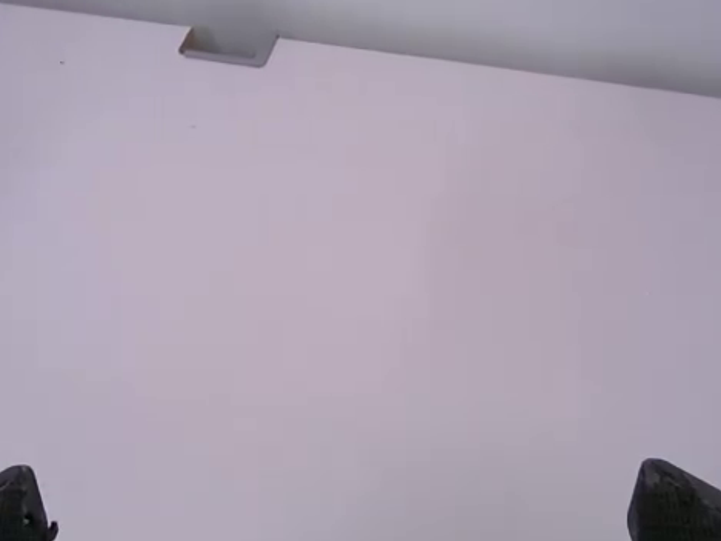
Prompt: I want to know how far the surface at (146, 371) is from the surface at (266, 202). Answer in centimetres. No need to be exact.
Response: About 12 centimetres apart.

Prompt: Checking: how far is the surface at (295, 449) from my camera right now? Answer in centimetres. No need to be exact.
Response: Its depth is about 27 centimetres.

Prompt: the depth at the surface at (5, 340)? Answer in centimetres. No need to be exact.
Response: That's 30 centimetres.

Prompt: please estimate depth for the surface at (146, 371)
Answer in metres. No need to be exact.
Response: 0.29 metres or so.

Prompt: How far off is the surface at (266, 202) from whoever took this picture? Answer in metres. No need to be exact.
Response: 0.35 metres from the camera.

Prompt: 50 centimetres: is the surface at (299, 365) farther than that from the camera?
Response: no

